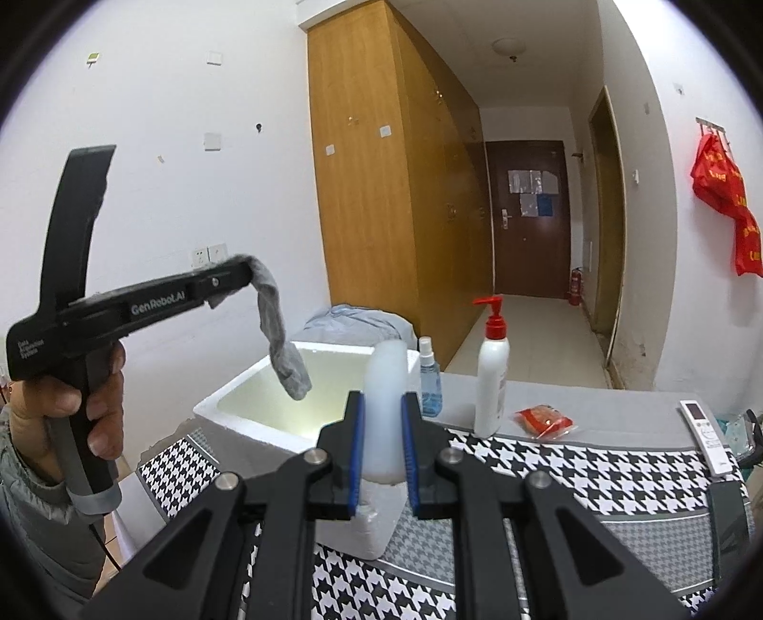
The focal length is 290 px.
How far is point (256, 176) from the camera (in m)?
1.21
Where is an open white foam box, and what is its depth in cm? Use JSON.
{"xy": [248, 382], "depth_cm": 28.5}
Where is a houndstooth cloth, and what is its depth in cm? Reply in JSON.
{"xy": [572, 472], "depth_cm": 28.1}
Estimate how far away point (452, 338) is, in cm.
214.5
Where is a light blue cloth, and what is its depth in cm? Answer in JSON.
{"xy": [353, 320], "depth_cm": 160.0}
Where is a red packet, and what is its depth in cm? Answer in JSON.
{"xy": [544, 420], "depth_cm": 36.0}
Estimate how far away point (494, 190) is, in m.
3.27
